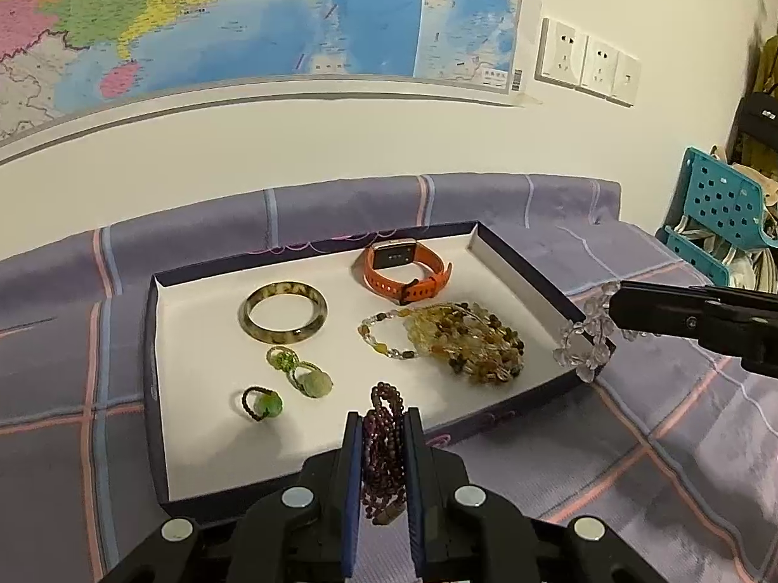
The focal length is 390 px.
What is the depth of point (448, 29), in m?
0.310
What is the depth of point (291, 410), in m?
0.222
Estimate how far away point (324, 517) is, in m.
0.077
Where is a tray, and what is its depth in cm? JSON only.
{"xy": [213, 459], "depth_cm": 19.1}
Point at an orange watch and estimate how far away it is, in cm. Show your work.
Position in the image: (390, 253)
Edge pixels: (366, 252), (441, 289)
Span in pixels = sqrt((441 - 366)^2 + (289 - 252)^2) = 84 px
Actual span: about 6.9 cm
Distance from the camera = focal length * actual span / span in pixels = 390 * 6.9 / 84 = 32.0 cm
